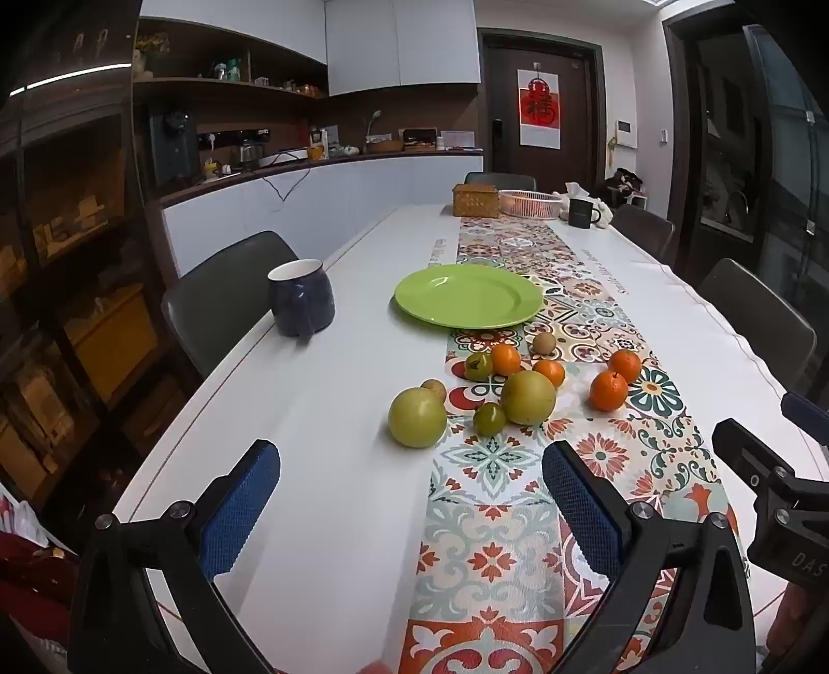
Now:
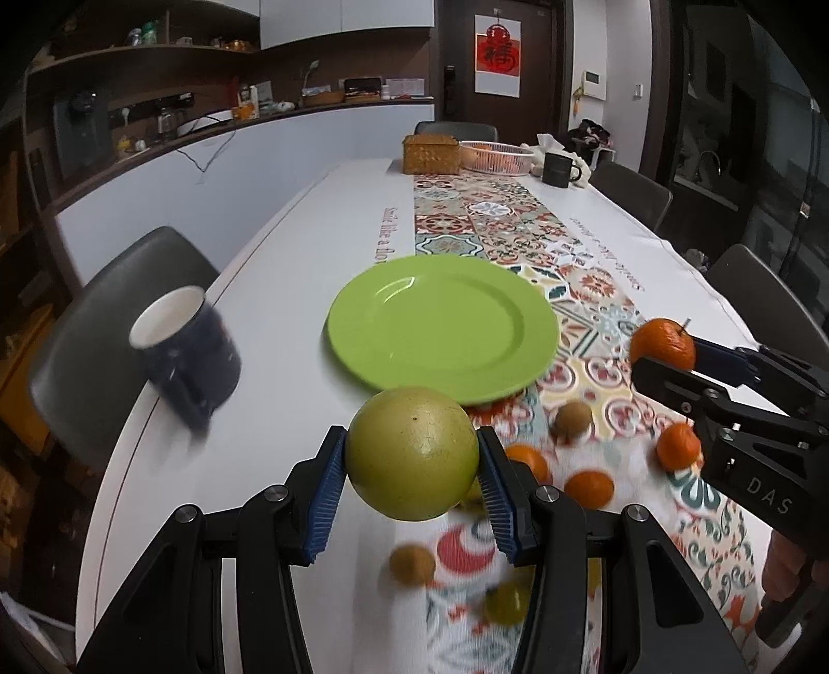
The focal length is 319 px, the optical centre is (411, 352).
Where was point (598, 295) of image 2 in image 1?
[585, 293]
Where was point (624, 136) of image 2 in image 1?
[654, 182]
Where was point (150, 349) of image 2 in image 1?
[285, 281]
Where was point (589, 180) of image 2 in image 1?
[610, 222]
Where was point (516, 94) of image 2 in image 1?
[557, 145]
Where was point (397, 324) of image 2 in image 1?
[438, 299]
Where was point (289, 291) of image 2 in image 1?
[366, 282]
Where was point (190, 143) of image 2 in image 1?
[273, 174]
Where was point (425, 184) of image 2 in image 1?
[469, 224]
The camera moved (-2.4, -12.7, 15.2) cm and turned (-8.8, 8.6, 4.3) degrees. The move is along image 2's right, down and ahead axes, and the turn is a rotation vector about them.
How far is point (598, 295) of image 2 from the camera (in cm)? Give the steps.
Same point in image 1: (585, 293)
Lens distortion: too large to triangulate
Estimated depth ≈ 35.9 cm
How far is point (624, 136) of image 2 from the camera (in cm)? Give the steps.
Same point in image 1: (654, 182)
Lens distortion: too large to triangulate
Estimated depth ≈ 136.3 cm
